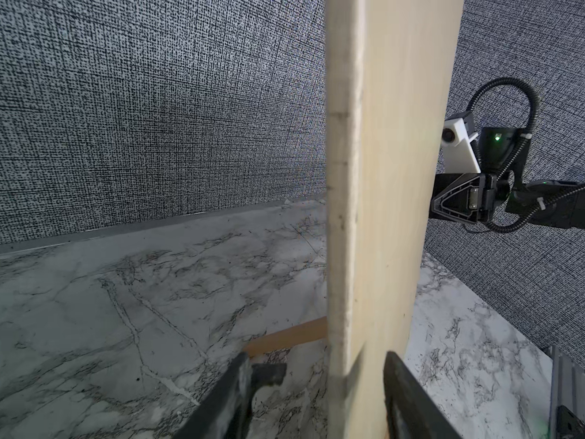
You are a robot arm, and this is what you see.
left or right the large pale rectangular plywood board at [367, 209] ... Right
